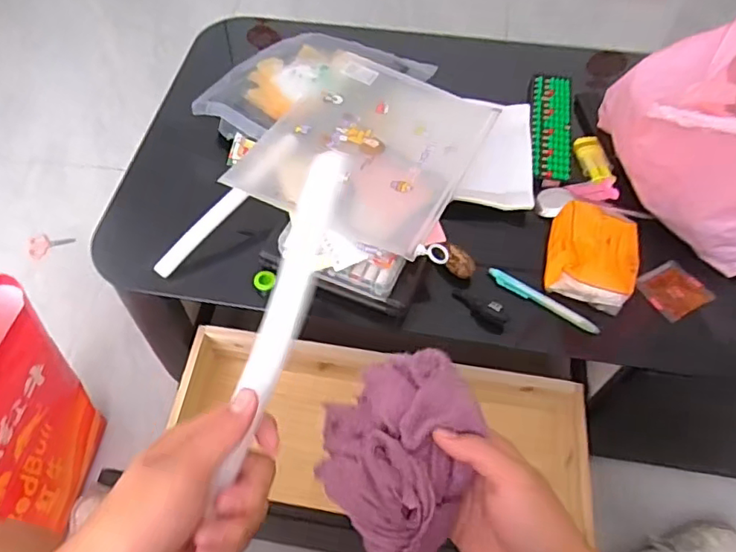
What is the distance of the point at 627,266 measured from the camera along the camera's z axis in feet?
2.25

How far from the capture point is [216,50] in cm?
95.3

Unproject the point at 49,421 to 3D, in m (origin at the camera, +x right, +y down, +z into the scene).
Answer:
(-0.487, 0.222, 0.828)

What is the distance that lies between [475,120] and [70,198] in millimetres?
962

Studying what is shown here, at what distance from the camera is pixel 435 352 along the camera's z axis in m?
0.39

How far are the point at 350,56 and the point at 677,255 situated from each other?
51.9cm

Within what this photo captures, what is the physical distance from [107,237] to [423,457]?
22.59 inches

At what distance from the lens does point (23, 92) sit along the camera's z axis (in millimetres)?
1462

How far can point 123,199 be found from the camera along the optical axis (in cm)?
78.2

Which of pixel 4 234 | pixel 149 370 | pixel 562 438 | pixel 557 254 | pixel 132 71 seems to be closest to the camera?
pixel 557 254

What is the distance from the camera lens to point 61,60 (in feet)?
5.01

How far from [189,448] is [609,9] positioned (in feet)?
4.72

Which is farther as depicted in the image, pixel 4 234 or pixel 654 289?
pixel 4 234

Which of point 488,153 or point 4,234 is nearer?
point 488,153

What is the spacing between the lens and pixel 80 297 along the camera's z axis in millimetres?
1101

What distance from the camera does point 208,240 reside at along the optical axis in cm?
69.6

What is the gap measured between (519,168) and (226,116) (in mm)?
412

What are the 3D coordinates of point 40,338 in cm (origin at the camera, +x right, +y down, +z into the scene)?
(-41.4, 8.0, 68.5)

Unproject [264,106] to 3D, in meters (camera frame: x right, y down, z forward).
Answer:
(-0.144, -0.236, 0.774)

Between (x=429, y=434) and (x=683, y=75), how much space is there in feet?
1.63

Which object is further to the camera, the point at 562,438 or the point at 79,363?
the point at 79,363

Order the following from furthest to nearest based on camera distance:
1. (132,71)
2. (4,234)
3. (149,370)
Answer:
(132,71) > (4,234) > (149,370)

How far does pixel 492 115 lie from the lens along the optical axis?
0.76 metres
